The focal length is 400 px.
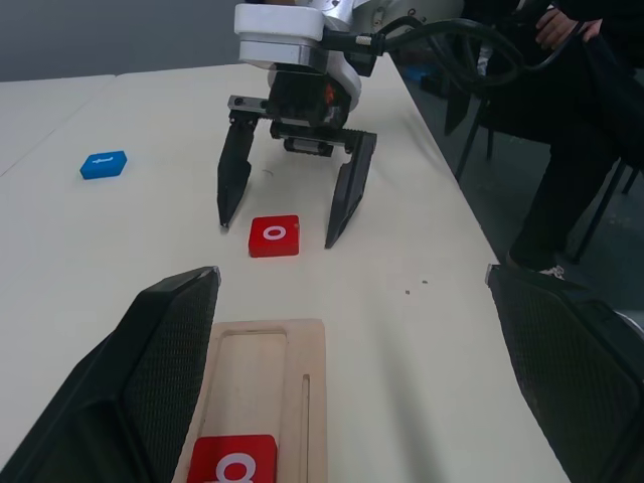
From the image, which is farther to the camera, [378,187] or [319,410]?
[378,187]

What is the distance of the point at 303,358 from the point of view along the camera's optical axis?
0.624 feet

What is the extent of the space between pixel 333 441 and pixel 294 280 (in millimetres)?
103

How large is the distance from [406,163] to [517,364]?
0.28 meters

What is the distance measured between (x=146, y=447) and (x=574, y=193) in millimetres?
1121

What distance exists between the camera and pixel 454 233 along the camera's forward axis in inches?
10.59

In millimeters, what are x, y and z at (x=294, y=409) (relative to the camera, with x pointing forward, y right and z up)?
(170, -13, -70)

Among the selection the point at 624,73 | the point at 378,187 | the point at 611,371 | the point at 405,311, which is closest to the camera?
the point at 611,371

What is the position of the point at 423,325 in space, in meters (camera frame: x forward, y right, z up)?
(0.212, 0.053, -0.042)

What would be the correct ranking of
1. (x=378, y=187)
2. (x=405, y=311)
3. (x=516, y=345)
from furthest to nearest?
(x=378, y=187) > (x=405, y=311) > (x=516, y=345)

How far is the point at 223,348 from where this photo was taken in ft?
0.67

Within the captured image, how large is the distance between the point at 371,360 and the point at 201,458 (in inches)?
3.49

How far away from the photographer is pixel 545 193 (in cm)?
97.7

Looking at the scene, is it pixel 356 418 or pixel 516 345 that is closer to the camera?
pixel 516 345

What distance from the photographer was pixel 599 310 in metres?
0.07

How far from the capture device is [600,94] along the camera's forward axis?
36.00 inches

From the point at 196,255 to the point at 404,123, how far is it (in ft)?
0.85

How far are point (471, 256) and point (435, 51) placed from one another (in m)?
0.13

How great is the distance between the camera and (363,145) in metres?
0.27

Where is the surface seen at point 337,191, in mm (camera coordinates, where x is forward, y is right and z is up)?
(264, 9, 38)

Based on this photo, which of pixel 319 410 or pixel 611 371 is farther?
pixel 319 410

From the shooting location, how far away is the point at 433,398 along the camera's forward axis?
0.18 meters

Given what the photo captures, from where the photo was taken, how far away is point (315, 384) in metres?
0.18
